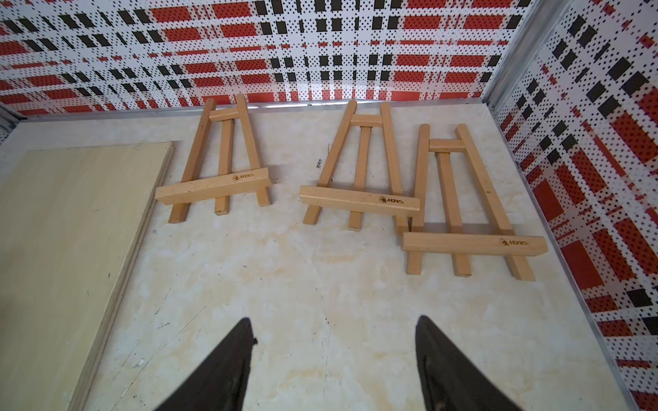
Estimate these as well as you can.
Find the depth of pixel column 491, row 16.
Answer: In this image, the depth of pixel column 491, row 16 is roughly 0.433 m.
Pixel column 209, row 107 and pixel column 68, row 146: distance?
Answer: The straight-line distance between pixel column 209, row 107 and pixel column 68, row 146 is 0.328 m.
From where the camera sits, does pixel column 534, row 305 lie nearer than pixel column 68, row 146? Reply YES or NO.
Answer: YES
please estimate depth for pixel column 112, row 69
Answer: Pixel column 112, row 69 sits 0.516 m from the camera.
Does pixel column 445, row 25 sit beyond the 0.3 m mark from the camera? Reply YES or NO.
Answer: YES
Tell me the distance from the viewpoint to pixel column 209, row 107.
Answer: The depth of pixel column 209, row 107 is 0.513 m.
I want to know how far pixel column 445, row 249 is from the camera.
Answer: Pixel column 445, row 249 is at a depth of 0.334 m.
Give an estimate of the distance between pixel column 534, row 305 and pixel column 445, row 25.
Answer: The distance separating pixel column 534, row 305 and pixel column 445, row 25 is roughly 0.482 m.
